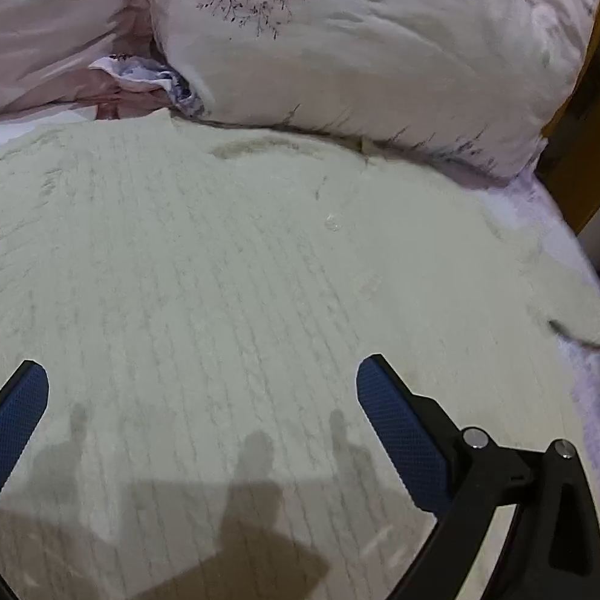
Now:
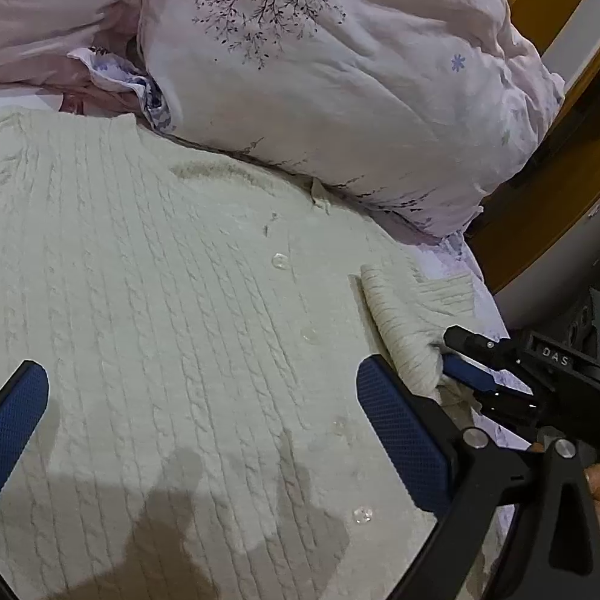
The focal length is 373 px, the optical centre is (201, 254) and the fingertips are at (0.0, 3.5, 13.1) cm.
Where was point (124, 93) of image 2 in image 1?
[155, 90]
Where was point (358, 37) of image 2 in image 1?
out of view
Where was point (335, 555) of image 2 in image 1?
[405, 525]
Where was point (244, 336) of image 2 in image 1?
[299, 301]
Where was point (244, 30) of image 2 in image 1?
[248, 4]
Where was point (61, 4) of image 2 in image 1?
[71, 22]
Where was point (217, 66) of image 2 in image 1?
[233, 43]
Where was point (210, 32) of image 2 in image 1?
[217, 14]
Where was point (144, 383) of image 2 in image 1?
[196, 356]
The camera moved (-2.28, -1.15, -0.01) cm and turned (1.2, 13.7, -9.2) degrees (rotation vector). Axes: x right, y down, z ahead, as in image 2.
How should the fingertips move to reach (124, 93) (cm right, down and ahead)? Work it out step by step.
In image 1: (155, 90)
Lens distortion: too large to triangulate
Estimated depth ≈ 27.2 cm
Right of the camera ≈ -6.1 cm
Down from the camera ≈ -12.8 cm
From the fingertips = (right, down, depth) - fingertips = (-6.1, -12.8, 27.2) - (0.0, 3.5, 13.1) = (-6.1, -16.3, 14.1) cm
Between the fingers? no
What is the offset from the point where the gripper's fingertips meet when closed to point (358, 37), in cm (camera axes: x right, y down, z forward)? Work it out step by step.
In image 1: out of view, so can't triangulate
Estimated depth ≈ 24.2 cm
Right of the camera ≈ 12.6 cm
Down from the camera ≈ -17.4 cm
From the fingertips = (right, down, depth) - fingertips = (12.6, -17.4, 24.2) - (0.0, 3.5, 13.1) = (12.6, -20.9, 11.1) cm
Between the fingers? no
